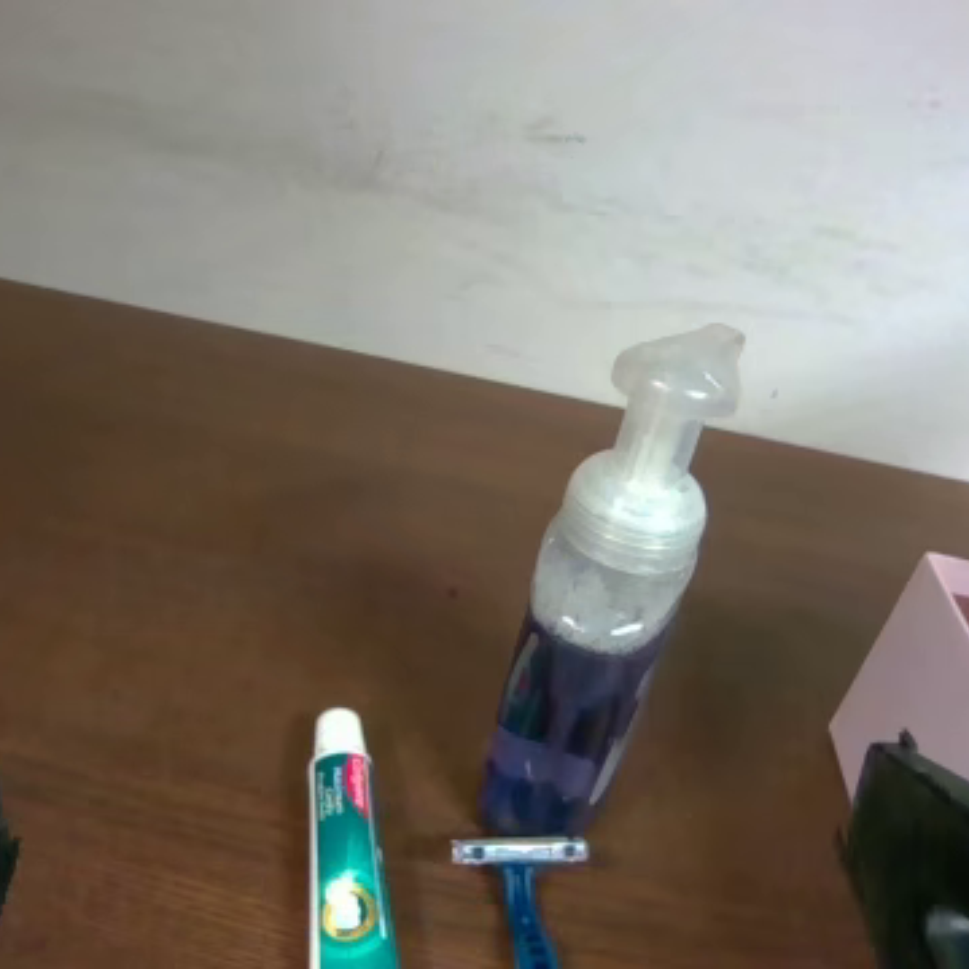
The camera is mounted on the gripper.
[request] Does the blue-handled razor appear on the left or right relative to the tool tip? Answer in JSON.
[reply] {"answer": "right"}
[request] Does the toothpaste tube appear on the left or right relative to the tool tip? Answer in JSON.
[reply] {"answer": "left"}
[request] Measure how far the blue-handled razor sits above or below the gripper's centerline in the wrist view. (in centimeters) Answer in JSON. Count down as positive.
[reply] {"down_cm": 16.3}
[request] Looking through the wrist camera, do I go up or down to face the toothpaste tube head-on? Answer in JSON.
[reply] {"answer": "down"}
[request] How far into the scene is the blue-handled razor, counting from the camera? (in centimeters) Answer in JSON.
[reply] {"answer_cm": 28.6}
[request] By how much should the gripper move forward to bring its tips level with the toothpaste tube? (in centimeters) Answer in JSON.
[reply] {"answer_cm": 9.7}
